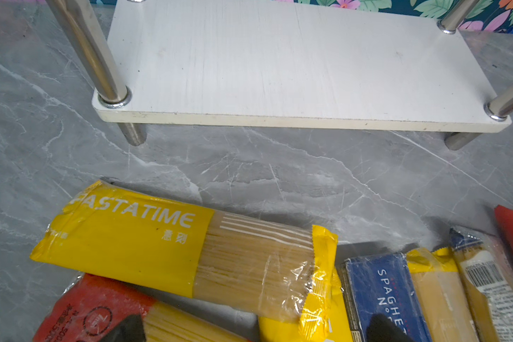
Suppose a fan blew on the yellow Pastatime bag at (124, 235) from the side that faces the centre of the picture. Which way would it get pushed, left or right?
Left
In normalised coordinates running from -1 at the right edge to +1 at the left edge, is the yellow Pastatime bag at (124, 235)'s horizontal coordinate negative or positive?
Positive
